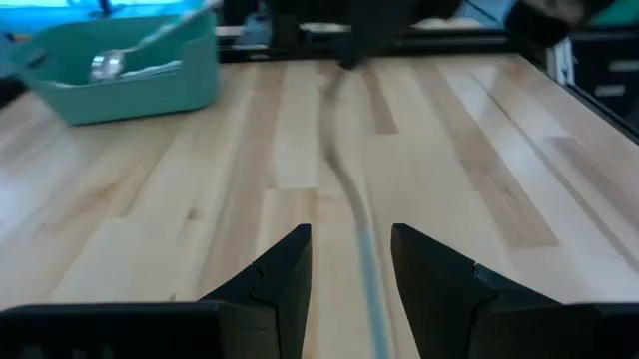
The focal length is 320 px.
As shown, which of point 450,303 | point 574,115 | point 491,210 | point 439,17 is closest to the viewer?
point 450,303

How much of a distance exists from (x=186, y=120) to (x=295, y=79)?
0.159 meters

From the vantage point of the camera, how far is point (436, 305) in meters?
0.074

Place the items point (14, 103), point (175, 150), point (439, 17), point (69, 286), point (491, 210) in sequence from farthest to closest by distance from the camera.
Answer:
point (14, 103), point (175, 150), point (491, 210), point (69, 286), point (439, 17)

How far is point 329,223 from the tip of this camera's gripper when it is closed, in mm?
141

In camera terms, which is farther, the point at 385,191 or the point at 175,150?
the point at 175,150

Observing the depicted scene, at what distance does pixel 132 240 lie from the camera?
24.3 cm

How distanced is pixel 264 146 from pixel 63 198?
0.182 meters

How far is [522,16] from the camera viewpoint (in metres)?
0.175

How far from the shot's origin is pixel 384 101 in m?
0.395

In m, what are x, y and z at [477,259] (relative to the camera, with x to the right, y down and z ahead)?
(0.107, 0.053, 0.222)

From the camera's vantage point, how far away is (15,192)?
28.6 centimetres

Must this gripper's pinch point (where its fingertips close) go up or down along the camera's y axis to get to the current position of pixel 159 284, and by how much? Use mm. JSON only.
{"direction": "down", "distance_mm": 49}

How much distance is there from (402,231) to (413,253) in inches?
0.53

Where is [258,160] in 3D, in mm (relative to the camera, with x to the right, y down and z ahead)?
(-62, -22, 313)

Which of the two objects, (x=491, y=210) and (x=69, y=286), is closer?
(x=69, y=286)

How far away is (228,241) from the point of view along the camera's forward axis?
23.9cm

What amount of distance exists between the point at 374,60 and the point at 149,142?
0.336 m

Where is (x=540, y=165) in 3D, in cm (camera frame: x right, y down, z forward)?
(20.1, -1.6, 29.7)

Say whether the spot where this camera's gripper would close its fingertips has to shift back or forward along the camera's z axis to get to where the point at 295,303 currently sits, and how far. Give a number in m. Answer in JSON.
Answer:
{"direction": "back", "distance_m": 0.035}

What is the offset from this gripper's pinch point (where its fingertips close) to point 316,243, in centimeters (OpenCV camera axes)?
(-1.5, 2.6, 12.6)

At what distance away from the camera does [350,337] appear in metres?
0.185

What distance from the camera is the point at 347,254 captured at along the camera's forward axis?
0.746 feet

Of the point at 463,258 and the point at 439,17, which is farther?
the point at 439,17

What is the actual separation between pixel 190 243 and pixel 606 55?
655 millimetres

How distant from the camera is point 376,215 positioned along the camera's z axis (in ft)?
0.835

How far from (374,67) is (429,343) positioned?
449 mm
